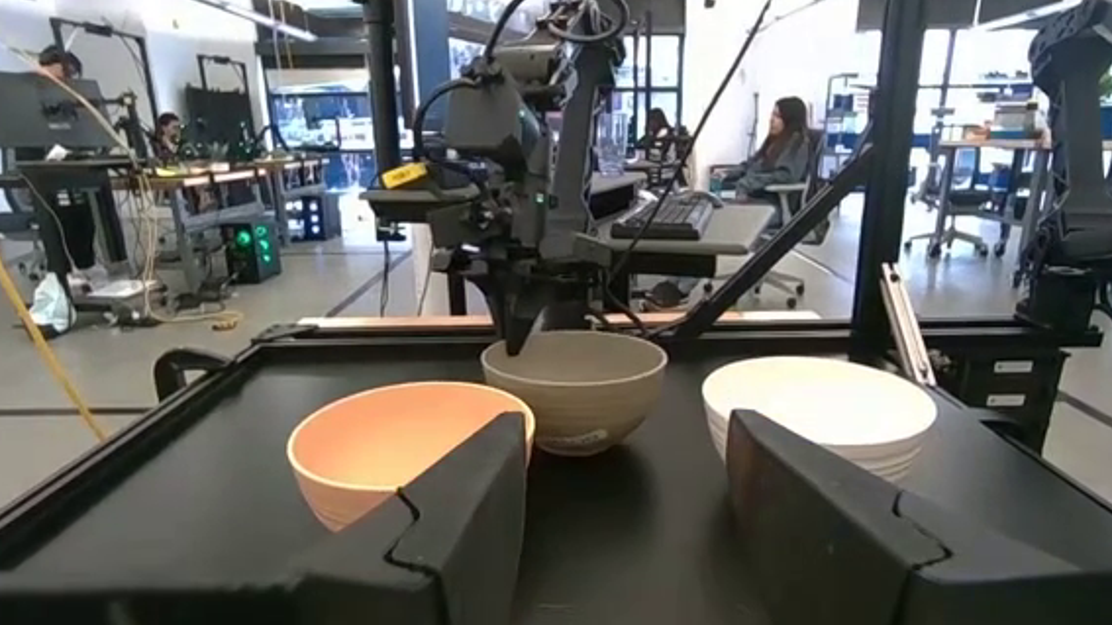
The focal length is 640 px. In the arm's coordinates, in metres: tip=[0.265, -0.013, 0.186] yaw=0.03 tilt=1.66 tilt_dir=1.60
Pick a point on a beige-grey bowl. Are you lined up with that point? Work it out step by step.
Beige-grey bowl: at (603, 404)
Where the gripper would land if lowered vertically: below the image
Gap right in the image ≈ 0.010 m
Gap up in the image ≈ 0.345 m
Image right, in the arm's axes = (cos(yaw), sin(yaw)) = (cos(0.03), sin(0.03)) = (1.000, 0.030)
Image up, in the arm's axes = (-sin(yaw), cos(yaw)) = (-0.030, 1.000)
Move = gap right × image right + gap up × image up = 0.010 × (1.000, 0.030) + 0.345 × (-0.030, 1.000) = (0.000, 0.345) m
New position = tip + move = (0.265, -0.013) + (0.000, 0.345) = (0.265, 0.332) m
Length of the move = √(0.000² + 0.345²) = 0.345 m
Lined up (within 0.02 m)? 0.345 ≥ 0.02, so no
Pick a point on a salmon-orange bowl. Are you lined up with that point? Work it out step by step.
Salmon-orange bowl: at (377, 435)
Where the gripper would land if lowered vertically: below the image
Gap right in the image ≈ -0.152 m
Gap up in the image ≈ 0.316 m
Image right, in the arm's axes = (cos(yaw), sin(yaw)) = (cos(0.03), sin(0.03)) = (1.000, 0.030)
Image up, in the arm's axes = (-sin(yaw), cos(yaw)) = (-0.030, 1.000)
Move = gap right × image right + gap up × image up = -0.152 × (1.000, 0.030) + 0.316 × (-0.030, 1.000) = (-0.161, 0.311) m
New position = tip + move = (0.265, -0.013) + (-0.161, 0.311) = (0.104, 0.298) m
Length of the move = √((-0.161)² + 0.311²) = 0.350 m
Lined up (within 0.02 m)? 0.350 ≥ 0.02, so no
